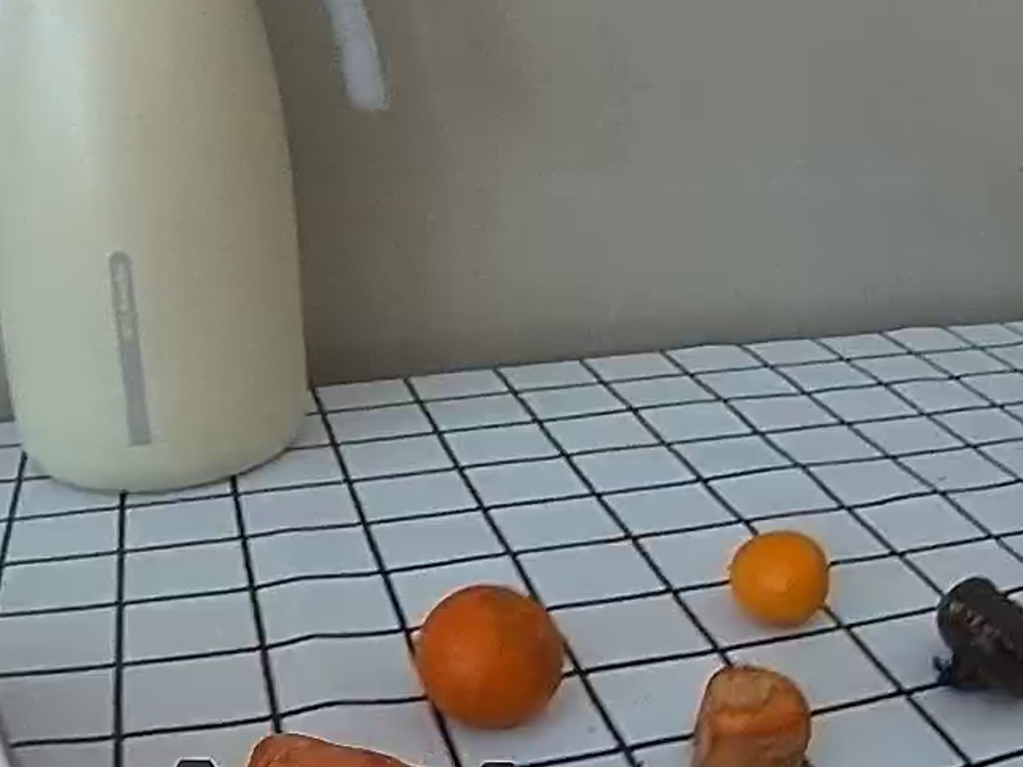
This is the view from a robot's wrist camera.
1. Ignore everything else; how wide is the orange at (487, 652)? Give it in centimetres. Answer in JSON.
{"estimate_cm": 4.1}
